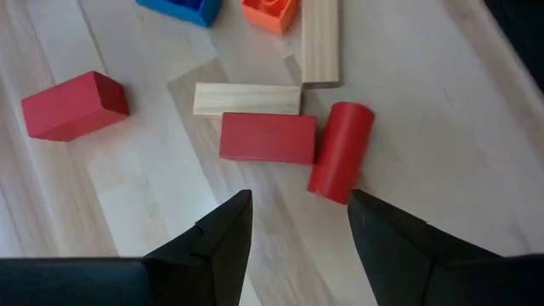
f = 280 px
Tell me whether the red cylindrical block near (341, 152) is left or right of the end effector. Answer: Right.
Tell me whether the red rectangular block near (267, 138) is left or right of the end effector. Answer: Left.
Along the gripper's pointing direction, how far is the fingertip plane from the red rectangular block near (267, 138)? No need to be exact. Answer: 3 inches.
